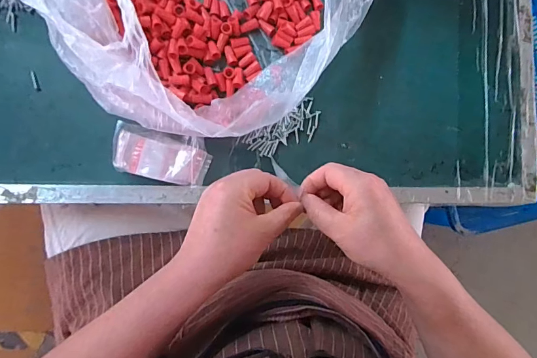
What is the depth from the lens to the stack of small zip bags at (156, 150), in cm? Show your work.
Edges: (113, 144), (209, 167)
Physical size across the view ~ 11.1 cm
Apparent size = sqrt((209 - 113)**2 + (167 - 144)**2) = 99 px
Focal length ~ 380 px
Depth = focal length * physical size / apparent size = 380 * 11.1 / 99 = 42.6 cm
